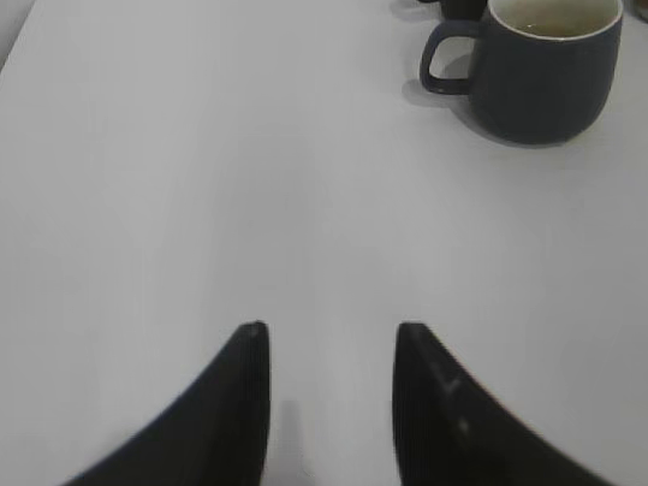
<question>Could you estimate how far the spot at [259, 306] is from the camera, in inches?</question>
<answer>Around 13.2 in</answer>
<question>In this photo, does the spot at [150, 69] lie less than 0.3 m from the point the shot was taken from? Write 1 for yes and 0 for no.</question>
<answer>0</answer>
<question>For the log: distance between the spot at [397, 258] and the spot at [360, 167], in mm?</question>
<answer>Around 79 mm</answer>
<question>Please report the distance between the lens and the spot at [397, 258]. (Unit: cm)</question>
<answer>Around 34.7 cm</answer>
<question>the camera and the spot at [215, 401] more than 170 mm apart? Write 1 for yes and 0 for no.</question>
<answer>0</answer>
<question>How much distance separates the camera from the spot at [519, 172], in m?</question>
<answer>Around 0.381 m</answer>
